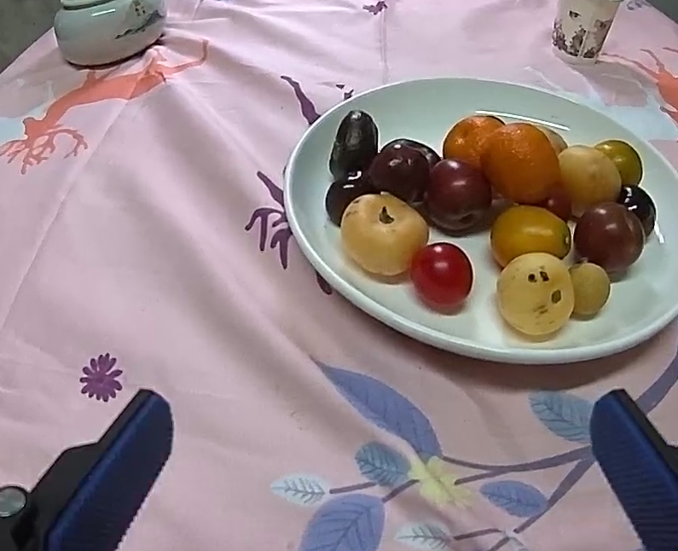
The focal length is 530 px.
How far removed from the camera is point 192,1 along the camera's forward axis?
0.624 meters

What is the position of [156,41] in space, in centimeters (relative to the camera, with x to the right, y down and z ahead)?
(-22.2, -27.4, 55.4)

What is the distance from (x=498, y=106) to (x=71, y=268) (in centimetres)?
32.7

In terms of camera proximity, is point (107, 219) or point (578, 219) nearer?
point (578, 219)

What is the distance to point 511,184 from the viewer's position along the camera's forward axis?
0.856 feet

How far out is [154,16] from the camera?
51.3 centimetres

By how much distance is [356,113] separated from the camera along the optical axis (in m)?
0.311

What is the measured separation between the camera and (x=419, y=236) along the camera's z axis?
0.268 metres

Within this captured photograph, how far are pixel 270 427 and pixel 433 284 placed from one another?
10.3cm

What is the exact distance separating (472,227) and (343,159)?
87mm

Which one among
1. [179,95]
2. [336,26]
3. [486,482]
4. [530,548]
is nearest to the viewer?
[530,548]

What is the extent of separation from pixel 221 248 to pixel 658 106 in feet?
1.317

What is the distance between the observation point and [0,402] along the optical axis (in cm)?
23.4

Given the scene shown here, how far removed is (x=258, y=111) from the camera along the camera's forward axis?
0.414 metres

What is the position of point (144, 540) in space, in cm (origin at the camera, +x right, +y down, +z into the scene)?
(-8.3, 11.2, 19.0)

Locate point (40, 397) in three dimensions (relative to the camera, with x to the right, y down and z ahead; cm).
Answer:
(-15.7, 6.5, 23.8)

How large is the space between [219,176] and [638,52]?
476mm

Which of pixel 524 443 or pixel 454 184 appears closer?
pixel 524 443

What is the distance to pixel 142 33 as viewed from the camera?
0.508 meters

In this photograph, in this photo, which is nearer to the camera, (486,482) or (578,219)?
(486,482)

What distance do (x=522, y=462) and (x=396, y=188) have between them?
155mm

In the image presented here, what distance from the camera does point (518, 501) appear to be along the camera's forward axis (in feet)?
0.650

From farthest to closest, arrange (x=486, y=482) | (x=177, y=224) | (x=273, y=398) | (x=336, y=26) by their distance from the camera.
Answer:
(x=336, y=26) → (x=177, y=224) → (x=273, y=398) → (x=486, y=482)
